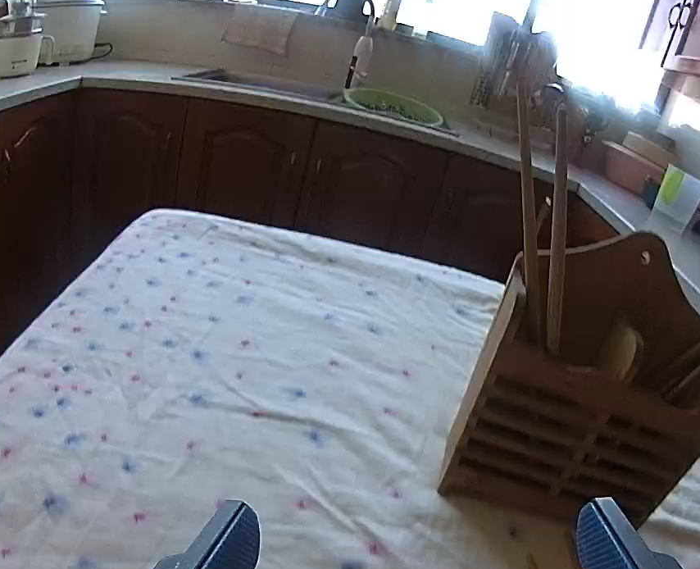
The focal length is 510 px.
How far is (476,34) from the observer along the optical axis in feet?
5.718

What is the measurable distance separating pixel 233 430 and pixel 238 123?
1109 millimetres

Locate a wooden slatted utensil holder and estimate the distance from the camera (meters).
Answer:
(590, 399), 0.239 meters

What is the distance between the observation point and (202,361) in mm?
354

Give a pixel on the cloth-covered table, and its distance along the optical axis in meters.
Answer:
[152,407], 0.303 meters

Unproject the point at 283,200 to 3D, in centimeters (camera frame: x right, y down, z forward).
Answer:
(-18.1, -22.8, 134.6)

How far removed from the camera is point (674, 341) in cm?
26.9

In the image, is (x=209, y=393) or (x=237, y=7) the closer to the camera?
(x=209, y=393)

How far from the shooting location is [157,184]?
4.394 ft

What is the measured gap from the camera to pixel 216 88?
3.996ft

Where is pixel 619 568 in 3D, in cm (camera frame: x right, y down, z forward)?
(5.2, 5.4, 7.6)

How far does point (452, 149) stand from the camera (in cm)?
125.7

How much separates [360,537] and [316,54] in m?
1.694

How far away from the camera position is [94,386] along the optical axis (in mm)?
306

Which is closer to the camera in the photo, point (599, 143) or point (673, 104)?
point (599, 143)

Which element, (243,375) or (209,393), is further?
(243,375)

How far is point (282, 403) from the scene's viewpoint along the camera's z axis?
334 millimetres

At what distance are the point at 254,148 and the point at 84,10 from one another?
90.5cm

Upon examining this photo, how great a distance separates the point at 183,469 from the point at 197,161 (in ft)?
3.855

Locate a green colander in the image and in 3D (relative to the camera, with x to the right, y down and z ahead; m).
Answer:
[393,108], at (0.111, -0.500, 1.370)
